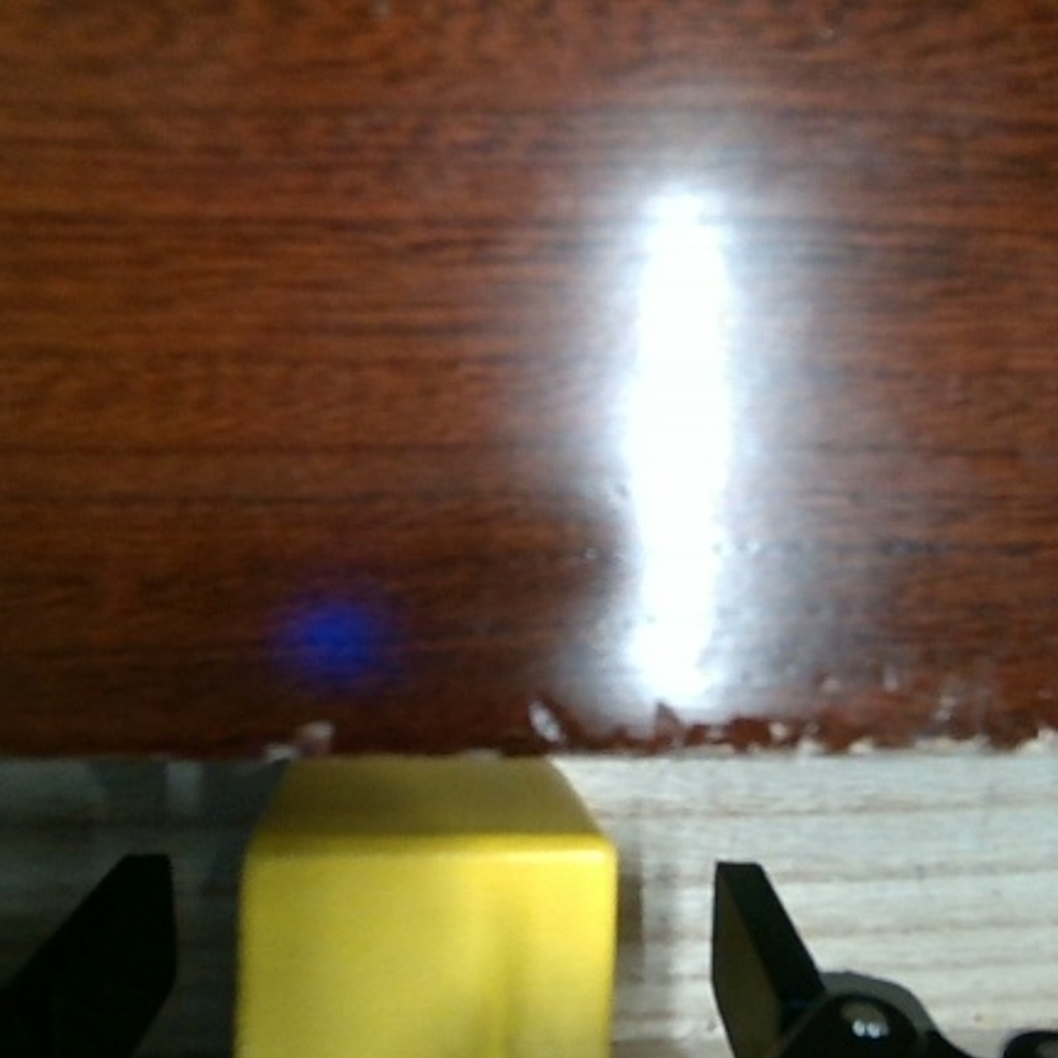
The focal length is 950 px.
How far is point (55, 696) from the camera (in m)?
0.081
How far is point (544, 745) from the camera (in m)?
0.086
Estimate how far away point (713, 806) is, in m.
0.178
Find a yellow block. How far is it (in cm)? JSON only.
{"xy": [429, 900], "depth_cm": 12.0}
